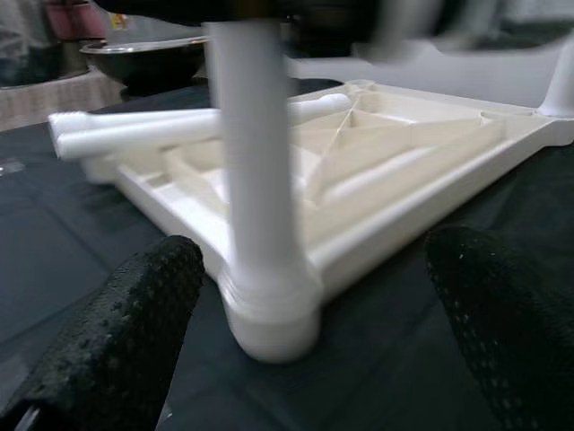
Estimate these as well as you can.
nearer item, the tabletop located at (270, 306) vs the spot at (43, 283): the tabletop located at (270, 306)
